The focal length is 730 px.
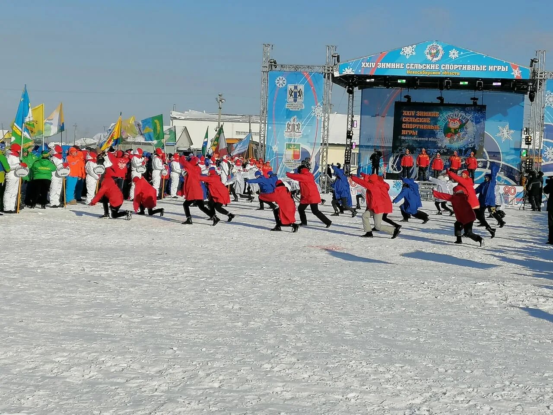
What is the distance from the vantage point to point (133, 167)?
22.4 metres

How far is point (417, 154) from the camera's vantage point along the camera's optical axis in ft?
111

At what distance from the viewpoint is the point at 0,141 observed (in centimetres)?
2236

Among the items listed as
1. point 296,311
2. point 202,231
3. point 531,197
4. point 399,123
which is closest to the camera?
point 296,311

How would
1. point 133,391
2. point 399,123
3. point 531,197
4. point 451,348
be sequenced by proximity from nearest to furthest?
point 133,391 < point 451,348 < point 531,197 < point 399,123

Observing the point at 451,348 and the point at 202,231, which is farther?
the point at 202,231

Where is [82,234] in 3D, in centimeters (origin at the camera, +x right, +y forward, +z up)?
(-343, 1298, -49)

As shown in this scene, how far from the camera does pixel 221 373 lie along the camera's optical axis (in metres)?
4.68

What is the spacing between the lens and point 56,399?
404 cm

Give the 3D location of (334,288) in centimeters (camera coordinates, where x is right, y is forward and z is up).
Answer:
(65, 826, -92)

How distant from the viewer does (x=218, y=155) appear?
107ft

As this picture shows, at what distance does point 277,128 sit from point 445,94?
26.2ft

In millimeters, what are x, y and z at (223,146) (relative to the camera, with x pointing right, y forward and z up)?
(-2461, 33844, 2820)

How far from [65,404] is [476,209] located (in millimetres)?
11858

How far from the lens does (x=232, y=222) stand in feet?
57.0

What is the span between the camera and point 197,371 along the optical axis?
471cm

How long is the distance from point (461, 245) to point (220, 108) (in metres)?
43.8

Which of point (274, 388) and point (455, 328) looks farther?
point (455, 328)

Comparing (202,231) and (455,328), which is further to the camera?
(202,231)

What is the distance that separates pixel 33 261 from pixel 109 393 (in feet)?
18.6

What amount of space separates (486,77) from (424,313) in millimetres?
25905

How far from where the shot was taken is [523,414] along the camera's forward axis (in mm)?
4074

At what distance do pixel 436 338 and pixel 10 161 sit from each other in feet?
42.9
